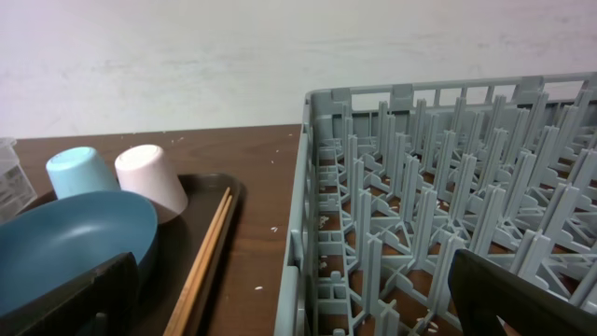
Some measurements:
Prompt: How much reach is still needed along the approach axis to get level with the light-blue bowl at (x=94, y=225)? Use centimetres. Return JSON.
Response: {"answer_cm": 22.5}

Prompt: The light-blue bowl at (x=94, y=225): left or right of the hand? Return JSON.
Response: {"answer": "left"}

